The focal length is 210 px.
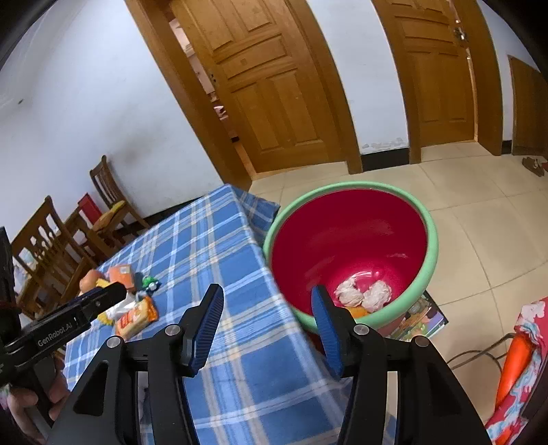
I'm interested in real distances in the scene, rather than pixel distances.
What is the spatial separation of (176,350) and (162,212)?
6.701 feet

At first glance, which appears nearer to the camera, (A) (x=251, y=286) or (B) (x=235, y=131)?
(A) (x=251, y=286)

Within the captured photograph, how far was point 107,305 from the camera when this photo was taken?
0.450 ft

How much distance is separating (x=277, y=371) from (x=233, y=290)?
0.118 metres

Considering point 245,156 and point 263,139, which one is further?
point 245,156

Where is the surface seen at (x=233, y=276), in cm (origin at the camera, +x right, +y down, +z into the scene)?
(-4.6, 5.5, 26.9)

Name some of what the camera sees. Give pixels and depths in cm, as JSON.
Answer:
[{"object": "red basin", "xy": [349, 233], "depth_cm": 39.2}]

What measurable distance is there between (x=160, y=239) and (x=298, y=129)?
132.1 centimetres

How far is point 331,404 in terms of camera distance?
123mm

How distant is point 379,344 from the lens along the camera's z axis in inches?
2.53

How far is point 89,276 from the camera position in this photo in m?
0.350

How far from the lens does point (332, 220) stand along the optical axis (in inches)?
14.77

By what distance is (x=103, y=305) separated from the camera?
133 millimetres

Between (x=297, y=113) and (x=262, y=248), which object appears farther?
(x=297, y=113)

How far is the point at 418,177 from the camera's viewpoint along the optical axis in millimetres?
1026

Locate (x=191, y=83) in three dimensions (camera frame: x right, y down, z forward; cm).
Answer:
(-51.7, -100.8, 108.3)

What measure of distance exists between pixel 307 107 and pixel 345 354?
4.945ft

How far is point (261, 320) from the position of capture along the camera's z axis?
20.8cm
